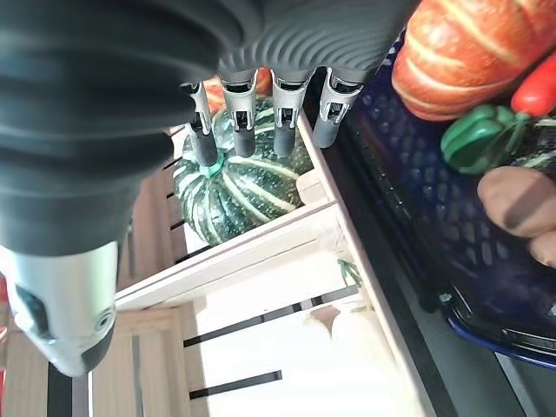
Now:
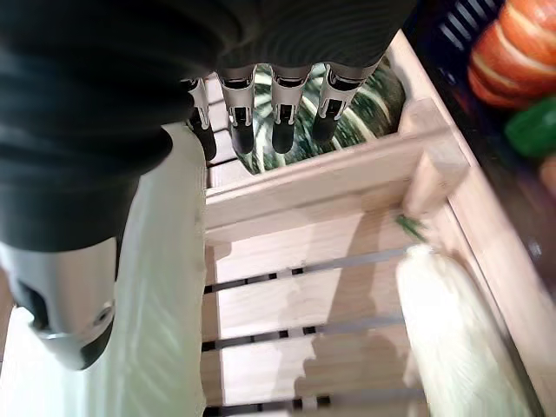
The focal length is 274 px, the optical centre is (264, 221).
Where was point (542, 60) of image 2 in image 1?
[447, 82]
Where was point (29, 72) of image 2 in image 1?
on the gripper
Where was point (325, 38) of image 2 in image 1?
on the gripper
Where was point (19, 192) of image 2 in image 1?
on the gripper
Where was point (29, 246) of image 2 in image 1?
on the gripper
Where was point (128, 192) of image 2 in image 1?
on the gripper
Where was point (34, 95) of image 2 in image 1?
on the gripper
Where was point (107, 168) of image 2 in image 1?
on the gripper
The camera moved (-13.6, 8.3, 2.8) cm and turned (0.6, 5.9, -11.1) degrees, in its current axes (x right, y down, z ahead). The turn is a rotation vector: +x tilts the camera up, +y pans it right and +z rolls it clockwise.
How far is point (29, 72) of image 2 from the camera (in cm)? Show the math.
Match in image 1: it moves with the camera, so can't triangulate
Estimated depth: about 4.3 cm
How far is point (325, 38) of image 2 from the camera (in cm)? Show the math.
Match in image 1: it moves with the camera, so can't triangulate
Estimated depth: about 7.6 cm
